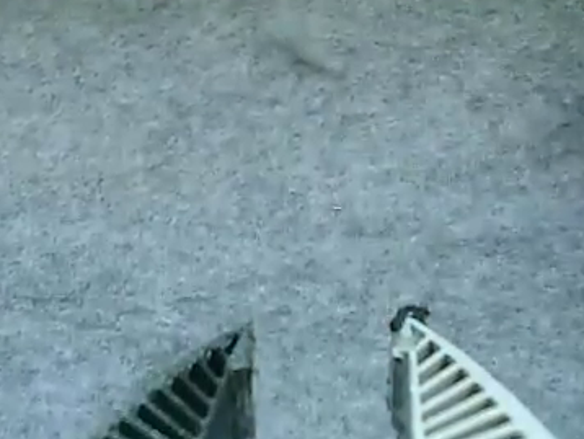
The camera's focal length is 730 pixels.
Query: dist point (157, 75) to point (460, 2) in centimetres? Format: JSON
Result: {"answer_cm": 12.1}
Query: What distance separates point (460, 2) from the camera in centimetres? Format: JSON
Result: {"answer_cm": 28.8}
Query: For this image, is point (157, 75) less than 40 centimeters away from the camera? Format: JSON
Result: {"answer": true}
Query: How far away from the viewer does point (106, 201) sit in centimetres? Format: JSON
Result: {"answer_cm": 26.1}
